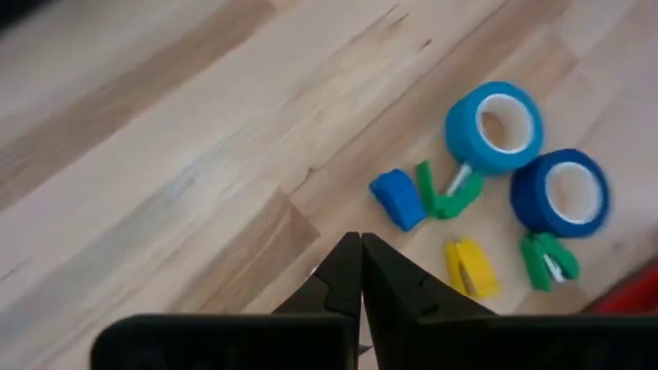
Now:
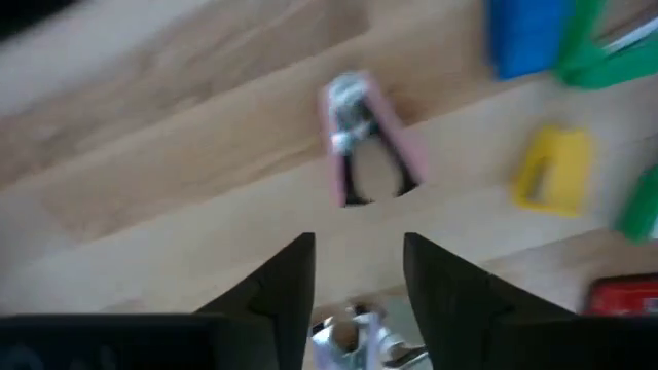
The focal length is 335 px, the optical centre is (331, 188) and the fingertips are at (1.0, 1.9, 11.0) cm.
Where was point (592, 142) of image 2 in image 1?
[478, 242]
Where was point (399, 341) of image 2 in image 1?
out of view
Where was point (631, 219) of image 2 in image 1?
[535, 277]
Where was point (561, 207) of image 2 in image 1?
[488, 287]
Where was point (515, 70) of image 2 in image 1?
[410, 224]
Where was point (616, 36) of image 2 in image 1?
[448, 187]
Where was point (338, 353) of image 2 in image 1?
out of view
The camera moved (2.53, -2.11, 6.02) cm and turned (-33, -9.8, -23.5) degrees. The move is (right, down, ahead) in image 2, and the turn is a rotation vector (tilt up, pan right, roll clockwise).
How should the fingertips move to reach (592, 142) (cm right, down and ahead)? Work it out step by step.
In image 1: (478, 242)
Lens distortion: small, but there's too little parallax to triangulate reliably
Depth by eye ~ 15.1 cm
Right of the camera ~ 12.0 cm
Down from the camera ~ -2.1 cm
From the fingertips = (right, down, depth) - fingertips = (12.0, -2.1, 15.1) - (1.0, 1.9, 11.0) = (11.0, -4.0, 4.1) cm
Between the fingers? no
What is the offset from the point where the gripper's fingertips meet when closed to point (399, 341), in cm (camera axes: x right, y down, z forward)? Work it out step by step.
In image 1: out of view, so can't triangulate
Depth by eye ~ 19.1 cm
Right of the camera = (x - centre x) * depth / focal length = (399 - 331) * 19.1 / 335 = 3.9 cm
Down from the camera = (y - centre y) * depth / focal length = (341 - 188) * 19.1 / 335 = 8.7 cm
From the fingertips = (right, down, depth) - fingertips = (3.9, 8.7, 19.1) - (1.0, 1.9, 11.0) = (2.9, 6.8, 8.1) cm
Between the fingers? no
